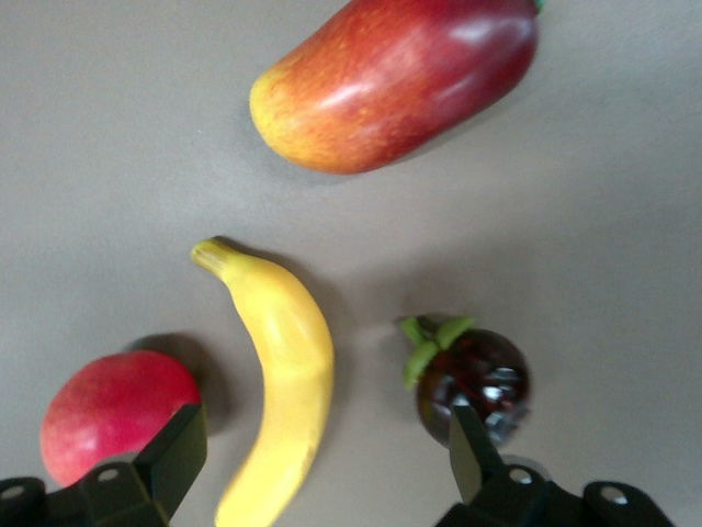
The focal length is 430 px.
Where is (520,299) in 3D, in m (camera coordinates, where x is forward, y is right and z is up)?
(0.231, 0.090, -0.017)

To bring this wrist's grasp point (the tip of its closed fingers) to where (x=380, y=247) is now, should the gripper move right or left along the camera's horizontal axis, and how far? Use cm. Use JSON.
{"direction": "right", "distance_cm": 2.4}

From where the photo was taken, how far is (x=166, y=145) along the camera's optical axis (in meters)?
0.23

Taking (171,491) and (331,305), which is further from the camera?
(331,305)

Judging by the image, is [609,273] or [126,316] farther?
[126,316]

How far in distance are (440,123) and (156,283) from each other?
0.611 ft

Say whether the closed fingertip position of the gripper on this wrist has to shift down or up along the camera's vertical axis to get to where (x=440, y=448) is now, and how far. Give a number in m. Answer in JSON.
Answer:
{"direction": "down", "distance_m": 0.049}

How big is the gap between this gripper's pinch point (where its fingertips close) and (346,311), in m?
0.09

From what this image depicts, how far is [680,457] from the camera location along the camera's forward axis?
0.806ft

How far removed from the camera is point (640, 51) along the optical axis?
193 mm

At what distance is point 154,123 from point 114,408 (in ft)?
0.49

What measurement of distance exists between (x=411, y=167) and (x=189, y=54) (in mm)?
127

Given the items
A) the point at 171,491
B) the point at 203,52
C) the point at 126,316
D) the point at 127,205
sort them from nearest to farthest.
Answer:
the point at 171,491
the point at 203,52
the point at 127,205
the point at 126,316

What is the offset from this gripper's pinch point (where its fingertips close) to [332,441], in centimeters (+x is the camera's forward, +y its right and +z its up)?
(10.5, -0.3, -4.8)

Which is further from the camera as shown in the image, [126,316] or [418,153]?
[126,316]

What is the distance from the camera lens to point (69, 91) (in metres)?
0.23

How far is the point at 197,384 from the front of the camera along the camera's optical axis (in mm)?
269

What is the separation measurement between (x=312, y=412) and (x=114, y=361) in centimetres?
11.1

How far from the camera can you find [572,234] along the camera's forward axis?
0.22 m

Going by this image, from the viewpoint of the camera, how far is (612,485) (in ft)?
0.32

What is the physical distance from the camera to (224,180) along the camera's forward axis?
231mm

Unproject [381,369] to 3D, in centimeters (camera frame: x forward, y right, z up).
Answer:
(25.2, 1.6, -6.0)

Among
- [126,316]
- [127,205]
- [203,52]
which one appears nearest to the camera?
[203,52]

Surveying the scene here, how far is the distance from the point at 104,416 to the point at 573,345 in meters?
0.25

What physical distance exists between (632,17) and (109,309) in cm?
31.7

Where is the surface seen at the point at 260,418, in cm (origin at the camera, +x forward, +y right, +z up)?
(27.1, -6.0, -9.6)

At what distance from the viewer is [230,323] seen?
25.5 centimetres
